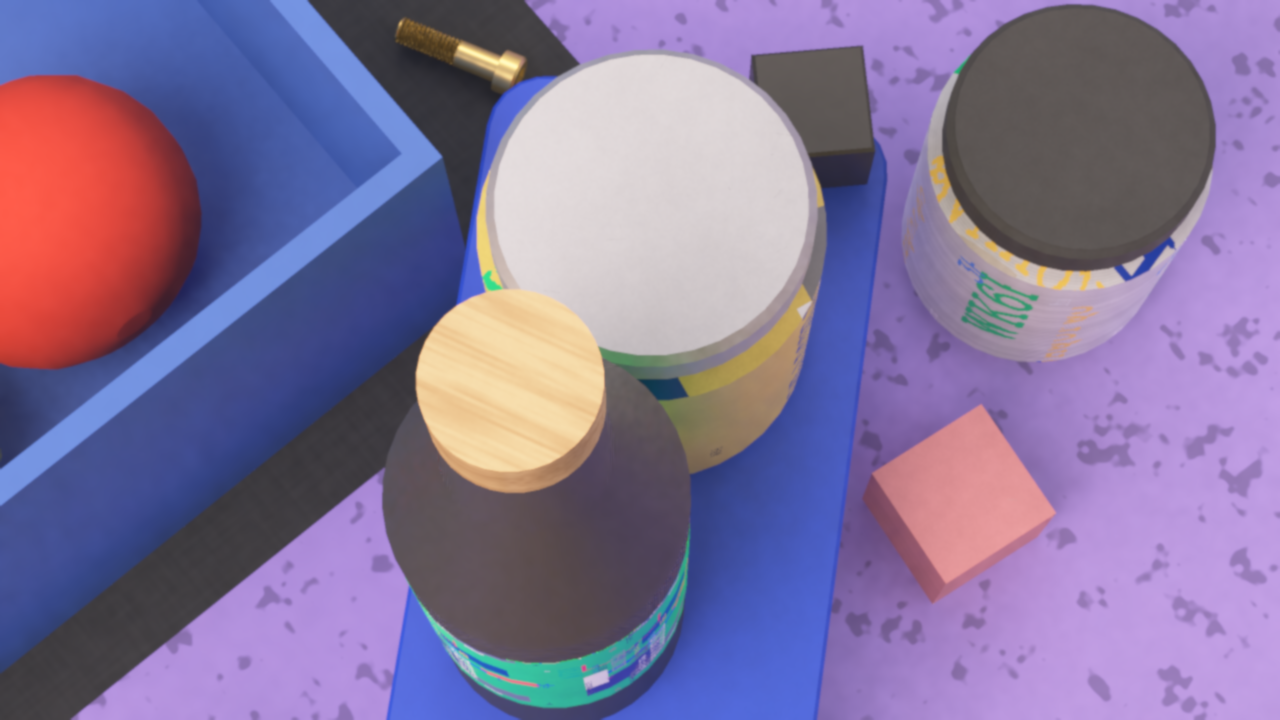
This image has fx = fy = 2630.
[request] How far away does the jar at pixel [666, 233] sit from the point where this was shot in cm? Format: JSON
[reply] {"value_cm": 55.3}
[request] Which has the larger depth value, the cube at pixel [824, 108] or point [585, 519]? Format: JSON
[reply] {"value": "cube at pixel [824, 108]"}
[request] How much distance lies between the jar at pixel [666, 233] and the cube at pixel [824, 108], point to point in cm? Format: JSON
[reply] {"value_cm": 10.6}
